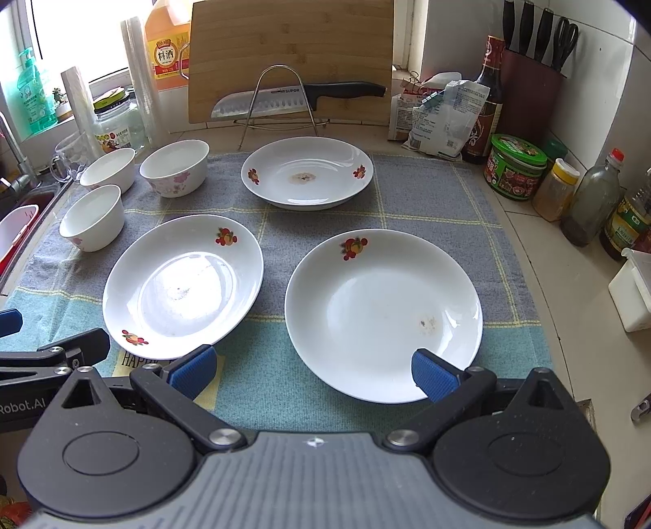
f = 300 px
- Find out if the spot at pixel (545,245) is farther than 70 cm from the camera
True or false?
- false
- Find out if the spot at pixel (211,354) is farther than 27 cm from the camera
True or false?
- false
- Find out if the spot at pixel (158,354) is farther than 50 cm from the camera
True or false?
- false
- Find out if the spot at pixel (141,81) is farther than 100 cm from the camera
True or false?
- false
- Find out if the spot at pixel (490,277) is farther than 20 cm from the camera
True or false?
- true
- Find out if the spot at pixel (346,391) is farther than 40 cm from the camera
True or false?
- false
